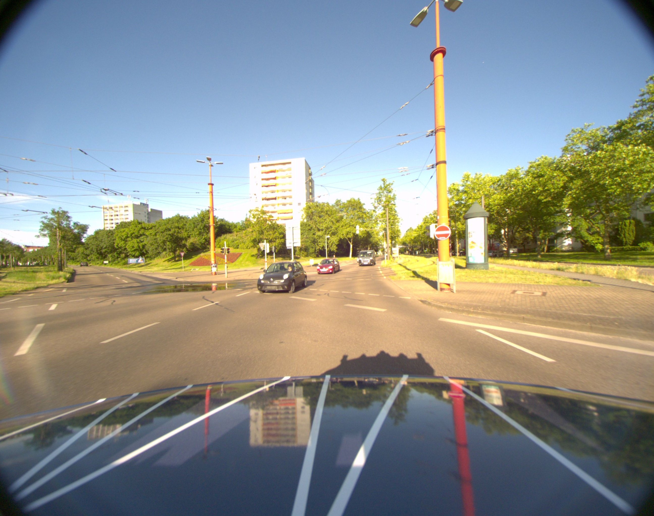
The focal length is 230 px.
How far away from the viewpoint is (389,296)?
951cm

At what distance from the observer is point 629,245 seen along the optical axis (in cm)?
3873

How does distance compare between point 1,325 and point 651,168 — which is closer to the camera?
point 1,325

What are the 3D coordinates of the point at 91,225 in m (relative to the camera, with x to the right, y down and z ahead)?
(-29.52, -4.34, 28.61)

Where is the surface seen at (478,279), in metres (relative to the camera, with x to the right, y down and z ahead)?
(8.57, 1.10, 13.11)

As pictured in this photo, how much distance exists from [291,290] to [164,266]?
156 feet

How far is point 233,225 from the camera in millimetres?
61181

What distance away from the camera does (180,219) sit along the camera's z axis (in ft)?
222

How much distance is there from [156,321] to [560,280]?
1728 cm

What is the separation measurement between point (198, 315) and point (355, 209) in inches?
2688

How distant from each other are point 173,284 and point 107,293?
4.36 meters

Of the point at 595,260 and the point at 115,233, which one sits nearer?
the point at 595,260

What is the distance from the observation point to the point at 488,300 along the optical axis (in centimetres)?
795

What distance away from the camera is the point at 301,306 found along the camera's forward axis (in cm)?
813

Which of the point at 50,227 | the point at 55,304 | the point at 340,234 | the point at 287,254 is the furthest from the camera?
the point at 340,234

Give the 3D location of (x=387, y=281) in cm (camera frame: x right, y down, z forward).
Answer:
(367, 132, 1432)

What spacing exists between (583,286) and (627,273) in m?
3.89

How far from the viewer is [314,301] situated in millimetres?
9037

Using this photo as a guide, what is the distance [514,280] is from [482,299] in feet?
20.7

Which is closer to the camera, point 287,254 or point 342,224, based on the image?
point 287,254

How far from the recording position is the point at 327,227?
2734 inches

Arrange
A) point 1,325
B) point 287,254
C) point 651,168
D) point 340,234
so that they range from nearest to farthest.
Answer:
point 1,325, point 651,168, point 287,254, point 340,234

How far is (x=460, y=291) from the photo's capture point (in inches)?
381
